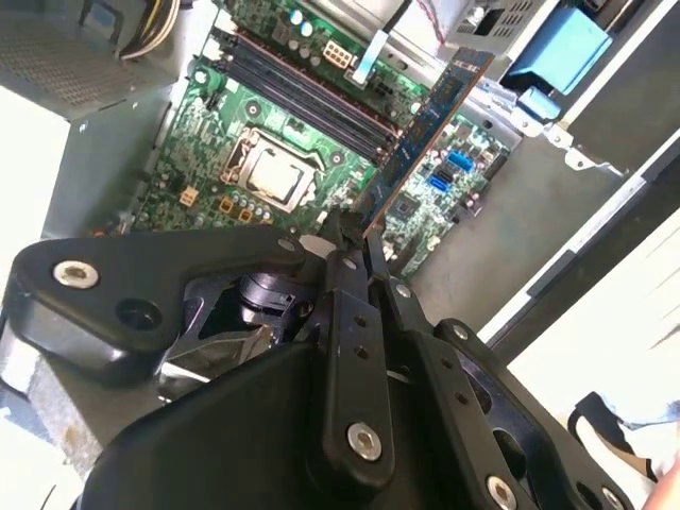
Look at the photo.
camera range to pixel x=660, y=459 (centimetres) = 82.9
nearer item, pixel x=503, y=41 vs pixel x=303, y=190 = pixel x=503, y=41
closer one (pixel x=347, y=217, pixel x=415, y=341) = pixel x=415, y=341
